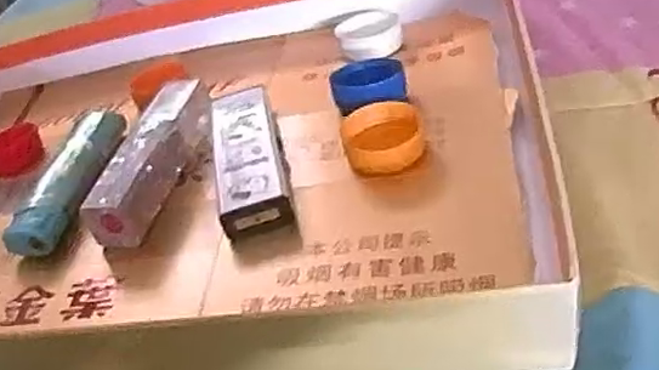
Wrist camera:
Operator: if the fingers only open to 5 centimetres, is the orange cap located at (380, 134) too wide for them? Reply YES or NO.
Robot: NO
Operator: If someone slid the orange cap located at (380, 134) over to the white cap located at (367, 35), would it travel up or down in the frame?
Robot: up
